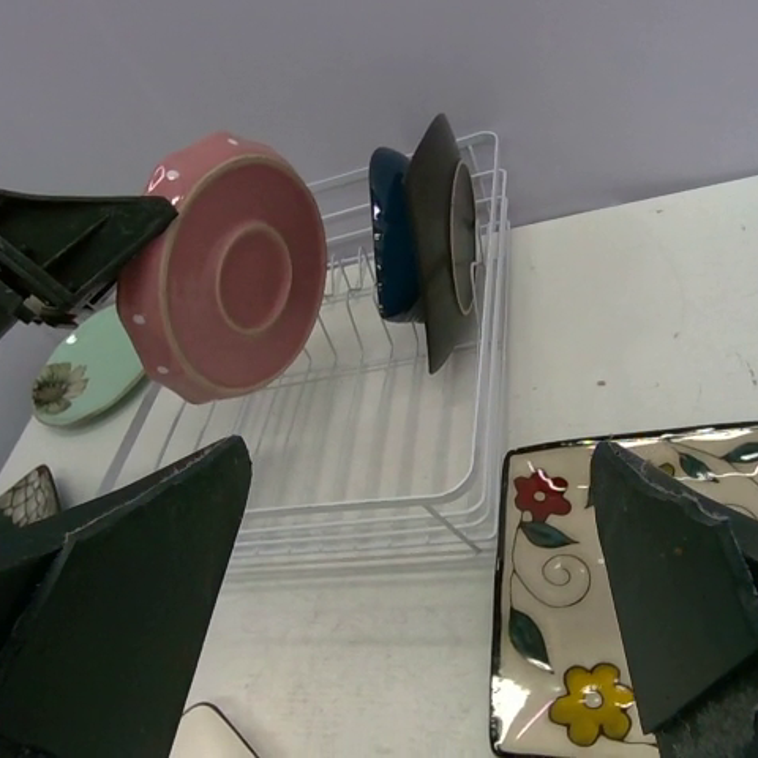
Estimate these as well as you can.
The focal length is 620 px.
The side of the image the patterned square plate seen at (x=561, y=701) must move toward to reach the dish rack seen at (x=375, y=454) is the left.
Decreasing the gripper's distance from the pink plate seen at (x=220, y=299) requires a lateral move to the left.
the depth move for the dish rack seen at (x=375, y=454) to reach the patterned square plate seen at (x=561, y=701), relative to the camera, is closer
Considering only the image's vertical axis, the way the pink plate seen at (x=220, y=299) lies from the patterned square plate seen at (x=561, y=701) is up.
